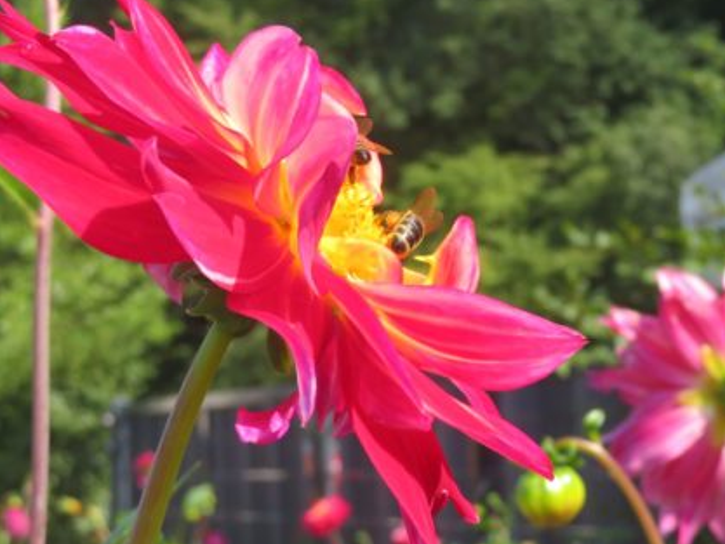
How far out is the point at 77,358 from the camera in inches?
509

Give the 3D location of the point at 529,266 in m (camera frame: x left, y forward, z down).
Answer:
(-2.02, 20.41, -0.06)

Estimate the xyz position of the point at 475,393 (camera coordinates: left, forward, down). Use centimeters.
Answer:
(-4, 57, 4)

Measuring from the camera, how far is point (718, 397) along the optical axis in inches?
61.2

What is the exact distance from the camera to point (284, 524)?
8219mm

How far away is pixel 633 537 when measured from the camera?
15.8 feet

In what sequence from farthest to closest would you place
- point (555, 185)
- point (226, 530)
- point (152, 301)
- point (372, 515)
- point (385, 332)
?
point (555, 185) → point (152, 301) → point (226, 530) → point (372, 515) → point (385, 332)

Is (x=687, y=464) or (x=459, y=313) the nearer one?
(x=459, y=313)

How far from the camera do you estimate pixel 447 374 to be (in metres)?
0.56

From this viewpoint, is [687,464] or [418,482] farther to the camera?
[687,464]

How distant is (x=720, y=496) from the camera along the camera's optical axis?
5.01 ft

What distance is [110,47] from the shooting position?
53 cm

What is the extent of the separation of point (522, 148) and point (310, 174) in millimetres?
23521

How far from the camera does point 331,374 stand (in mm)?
550

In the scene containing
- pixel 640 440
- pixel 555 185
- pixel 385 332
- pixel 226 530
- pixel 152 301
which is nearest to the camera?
pixel 385 332

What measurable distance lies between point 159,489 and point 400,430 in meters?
0.08

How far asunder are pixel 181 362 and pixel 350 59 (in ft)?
15.6

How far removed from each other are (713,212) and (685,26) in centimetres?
2036

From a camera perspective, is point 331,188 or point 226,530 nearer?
point 331,188

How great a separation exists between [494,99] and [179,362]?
5.58m

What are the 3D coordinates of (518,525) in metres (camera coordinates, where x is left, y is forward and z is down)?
(-0.54, 5.83, 0.87)

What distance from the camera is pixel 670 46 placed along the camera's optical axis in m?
23.9

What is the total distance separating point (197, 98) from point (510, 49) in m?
22.8
